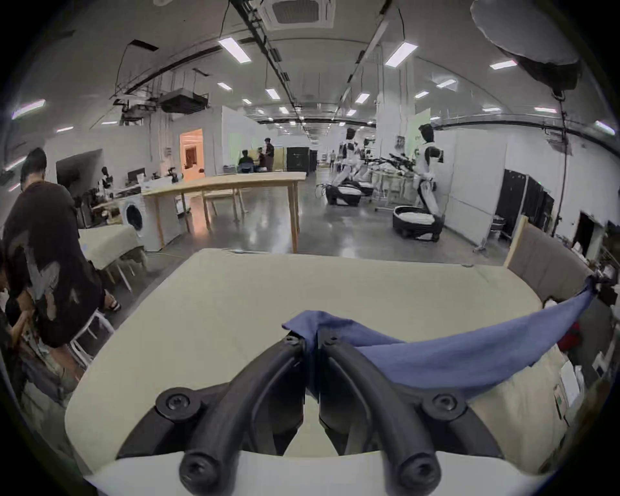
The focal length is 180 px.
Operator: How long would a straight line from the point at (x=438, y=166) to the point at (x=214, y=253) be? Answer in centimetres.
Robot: roughly 369.4 centimetres
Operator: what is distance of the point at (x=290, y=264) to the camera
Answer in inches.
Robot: roughly 32.1 inches
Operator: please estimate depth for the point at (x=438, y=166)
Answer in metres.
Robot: roughly 2.619 metres
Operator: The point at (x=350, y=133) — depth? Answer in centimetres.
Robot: roughly 299.4 centimetres
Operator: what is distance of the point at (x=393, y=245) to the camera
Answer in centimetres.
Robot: roughly 203.6 centimetres
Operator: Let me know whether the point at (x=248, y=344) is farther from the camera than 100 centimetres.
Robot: no
